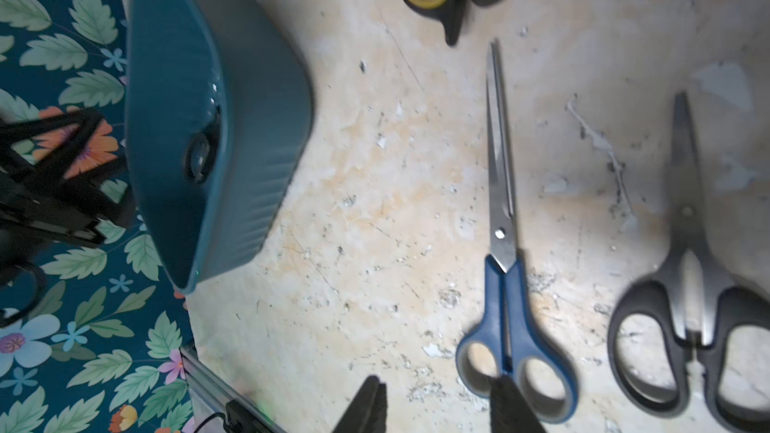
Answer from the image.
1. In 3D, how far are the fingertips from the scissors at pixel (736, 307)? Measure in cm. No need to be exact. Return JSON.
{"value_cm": 11}
